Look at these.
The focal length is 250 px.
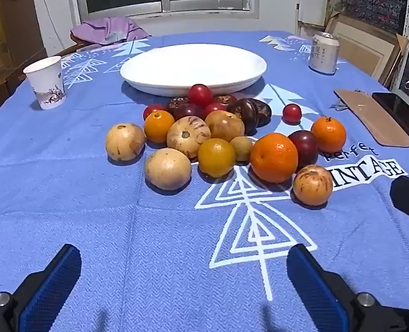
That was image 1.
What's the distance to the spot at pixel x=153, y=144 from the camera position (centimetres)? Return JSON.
{"estimate_cm": 28.9}

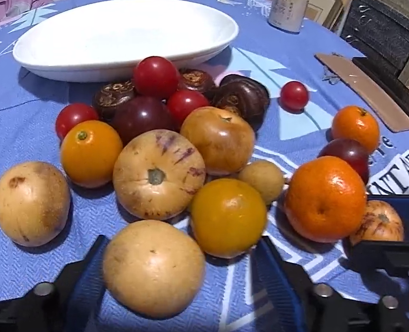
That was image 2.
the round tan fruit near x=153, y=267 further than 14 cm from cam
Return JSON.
{"estimate": false}

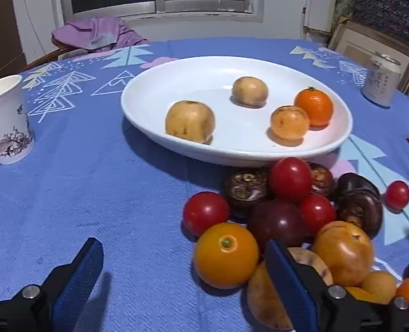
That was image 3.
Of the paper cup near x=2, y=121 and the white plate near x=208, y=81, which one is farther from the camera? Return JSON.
{"estimate": "white plate"}

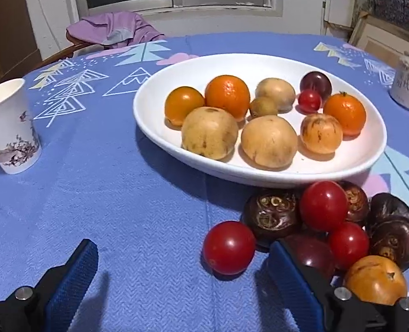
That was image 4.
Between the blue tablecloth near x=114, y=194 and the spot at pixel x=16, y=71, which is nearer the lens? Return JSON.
{"estimate": "blue tablecloth near x=114, y=194"}

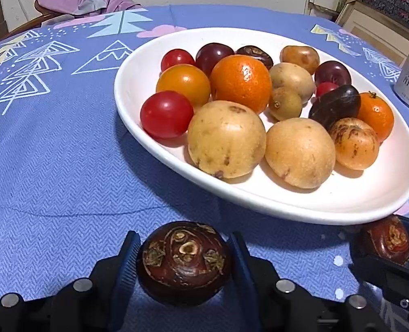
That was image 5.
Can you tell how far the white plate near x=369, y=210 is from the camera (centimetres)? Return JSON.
{"estimate_cm": 10.3}

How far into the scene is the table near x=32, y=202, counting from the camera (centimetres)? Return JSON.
{"estimate_cm": 12.8}

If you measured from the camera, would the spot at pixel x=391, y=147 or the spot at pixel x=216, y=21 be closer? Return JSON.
{"estimate": "spot at pixel x=391, y=147"}

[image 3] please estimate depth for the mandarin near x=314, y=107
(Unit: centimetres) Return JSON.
{"estimate_cm": 24.1}

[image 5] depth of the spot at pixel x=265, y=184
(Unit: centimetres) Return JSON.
{"estimate_cm": 14.4}

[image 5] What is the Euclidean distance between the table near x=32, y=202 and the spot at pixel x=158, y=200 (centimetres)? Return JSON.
{"estimate_cm": 8.1}

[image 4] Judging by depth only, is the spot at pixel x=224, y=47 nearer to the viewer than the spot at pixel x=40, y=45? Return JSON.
{"estimate": true}

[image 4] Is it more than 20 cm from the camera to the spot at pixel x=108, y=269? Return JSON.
{"estimate": false}

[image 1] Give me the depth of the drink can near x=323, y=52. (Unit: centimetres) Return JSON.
{"estimate_cm": 46.0}

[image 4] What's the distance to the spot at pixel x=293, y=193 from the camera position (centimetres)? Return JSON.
{"estimate_cm": 15.6}

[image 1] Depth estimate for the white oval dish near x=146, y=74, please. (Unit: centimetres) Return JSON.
{"estimate_cm": 43.8}

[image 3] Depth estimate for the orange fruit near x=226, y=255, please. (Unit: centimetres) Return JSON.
{"estimate_cm": 12.0}

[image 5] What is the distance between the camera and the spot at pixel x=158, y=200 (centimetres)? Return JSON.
{"estimate_cm": 14.1}

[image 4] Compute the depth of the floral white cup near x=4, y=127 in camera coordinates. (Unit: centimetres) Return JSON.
{"estimate_cm": 17.2}

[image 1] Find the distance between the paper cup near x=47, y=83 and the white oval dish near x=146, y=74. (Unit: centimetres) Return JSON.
{"estimate_cm": 18.4}

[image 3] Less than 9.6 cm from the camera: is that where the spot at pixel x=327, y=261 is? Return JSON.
{"estimate": false}

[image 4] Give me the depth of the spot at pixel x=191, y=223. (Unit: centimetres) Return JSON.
{"estimate_cm": 16.7}

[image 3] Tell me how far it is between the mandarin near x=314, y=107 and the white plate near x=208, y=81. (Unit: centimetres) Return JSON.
{"estimate_cm": 16.0}

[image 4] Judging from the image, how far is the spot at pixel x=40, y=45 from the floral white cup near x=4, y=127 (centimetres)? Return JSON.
{"estimate_cm": 129.1}

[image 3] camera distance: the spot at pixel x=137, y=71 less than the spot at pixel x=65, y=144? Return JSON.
{"estimate": false}

